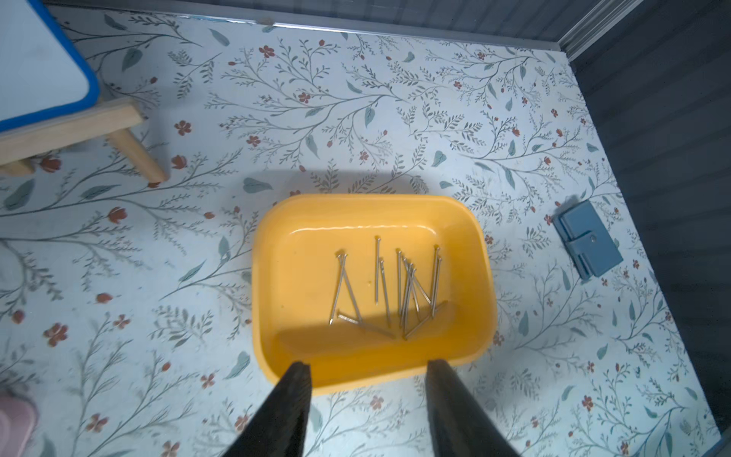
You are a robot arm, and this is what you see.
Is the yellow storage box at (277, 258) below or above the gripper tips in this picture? above
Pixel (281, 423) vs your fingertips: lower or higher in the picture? lower
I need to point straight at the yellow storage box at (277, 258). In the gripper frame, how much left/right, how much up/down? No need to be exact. left by 10 centimetres; down by 7 centimetres
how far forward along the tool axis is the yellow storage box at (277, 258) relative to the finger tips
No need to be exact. 18 centimetres
